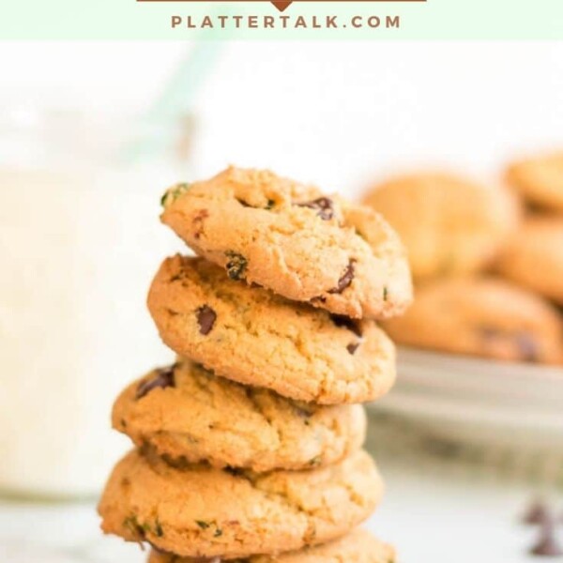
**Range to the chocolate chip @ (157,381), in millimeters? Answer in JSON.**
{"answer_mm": 420}

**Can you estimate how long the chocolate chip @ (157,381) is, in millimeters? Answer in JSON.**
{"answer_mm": 11}

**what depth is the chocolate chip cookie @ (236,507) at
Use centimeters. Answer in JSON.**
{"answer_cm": 40.5}

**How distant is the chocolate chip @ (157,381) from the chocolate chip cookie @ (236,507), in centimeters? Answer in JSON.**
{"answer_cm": 3.7}

